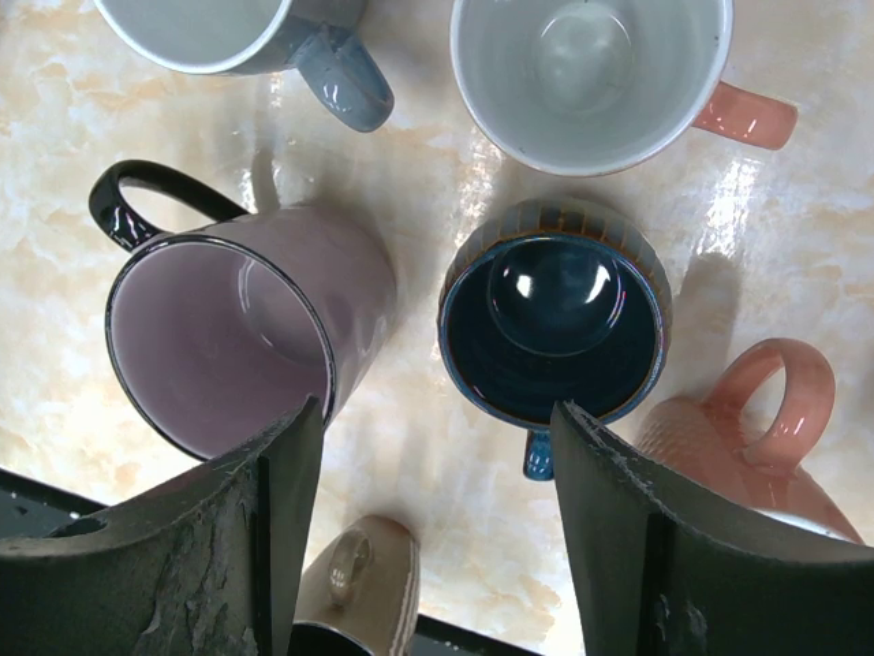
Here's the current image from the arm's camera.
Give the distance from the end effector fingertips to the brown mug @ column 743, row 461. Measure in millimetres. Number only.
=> 101
